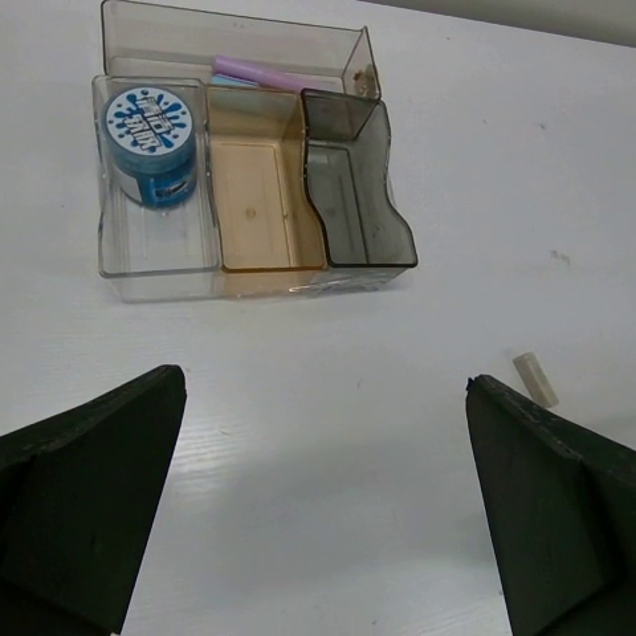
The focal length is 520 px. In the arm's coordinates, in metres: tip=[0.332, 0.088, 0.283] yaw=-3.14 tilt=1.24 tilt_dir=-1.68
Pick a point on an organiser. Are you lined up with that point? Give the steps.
Organiser: at (158, 281)
Going straight down, the gripper lands at: (226, 458)
Gap right in the picture ~ -0.063 m
Gap up in the picture ~ 0.115 m
Picture right, in the arm's axes = (cos(yaw), sin(yaw)) = (cos(-3.14), sin(-3.14)) = (-1.000, -0.002)
Picture up, in the arm's axes = (-sin(yaw), cos(yaw)) = (0.002, -1.000)
Move = gap right * picture right + gap up * picture up = -0.063 * (-1.000, -0.002) + 0.115 * (0.002, -1.000) = (0.063, -0.115) m
Goal = tip + move = (0.332, 0.088) + (0.063, -0.115) = (0.395, -0.027) m
Length of the move = sqrt(0.063**2 + (-0.115)**2) = 0.131 m
Lined up (within 0.02 m)? 0.131 >= 0.02, so no
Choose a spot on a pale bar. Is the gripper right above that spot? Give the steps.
Pale bar: at (268, 70)
Going straight down, the gripper lands at: (226, 458)
Gap right in the picture ~ 0.006 m
Gap up in the picture ~ 0.348 m
Picture right, in the arm's axes = (cos(yaw), sin(yaw)) = (cos(-3.14), sin(-3.14)) = (-1.000, -0.002)
Picture up, in the arm's axes = (-sin(yaw), cos(yaw)) = (0.002, -1.000)
Move = gap right * picture right + gap up * picture up = 0.006 * (-1.000, -0.002) + 0.348 * (0.002, -1.000) = (-0.005, -0.348) m
Goal = tip + move = (0.332, 0.088) + (-0.005, -0.348) = (0.327, -0.260) m
Length of the move = sqrt((-0.005)**2 + (-0.348)**2) = 0.348 m
Lined up (within 0.02 m)? 0.348 >= 0.02, so no
